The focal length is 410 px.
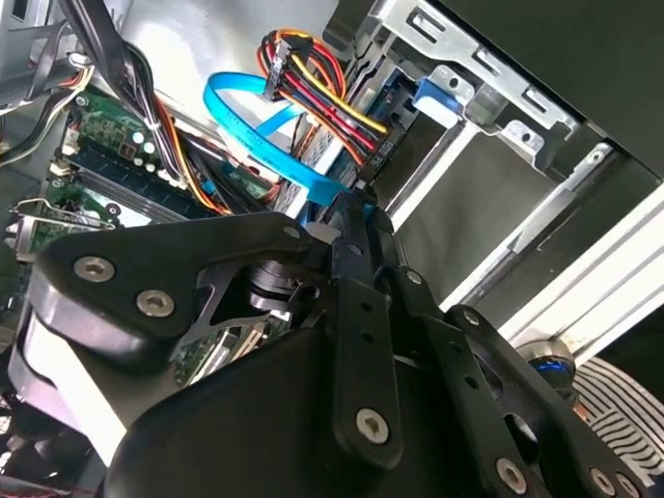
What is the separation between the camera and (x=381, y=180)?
169mm

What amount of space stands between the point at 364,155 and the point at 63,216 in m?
0.27

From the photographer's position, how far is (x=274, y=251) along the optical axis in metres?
0.10

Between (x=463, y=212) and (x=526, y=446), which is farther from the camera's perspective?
(x=463, y=212)

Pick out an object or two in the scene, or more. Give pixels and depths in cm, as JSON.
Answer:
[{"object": "metal cage", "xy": [488, 115], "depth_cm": 15.1}]

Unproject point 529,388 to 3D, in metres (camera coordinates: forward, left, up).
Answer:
(0.099, -0.048, -0.034)

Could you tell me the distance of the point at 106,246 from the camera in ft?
0.25

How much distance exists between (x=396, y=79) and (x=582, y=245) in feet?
0.32

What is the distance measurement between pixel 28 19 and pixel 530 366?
333 millimetres

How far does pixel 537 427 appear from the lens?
0.09 meters

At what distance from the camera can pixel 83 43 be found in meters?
0.19

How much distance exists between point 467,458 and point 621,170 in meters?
0.13

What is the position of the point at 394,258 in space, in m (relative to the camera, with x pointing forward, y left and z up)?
(0.136, -0.021, -0.004)

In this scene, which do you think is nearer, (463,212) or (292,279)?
(292,279)

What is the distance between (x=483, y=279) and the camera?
0.18 m

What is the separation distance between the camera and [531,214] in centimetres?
16.1

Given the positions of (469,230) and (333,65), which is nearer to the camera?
(333,65)

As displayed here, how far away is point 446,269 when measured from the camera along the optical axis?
0.24m
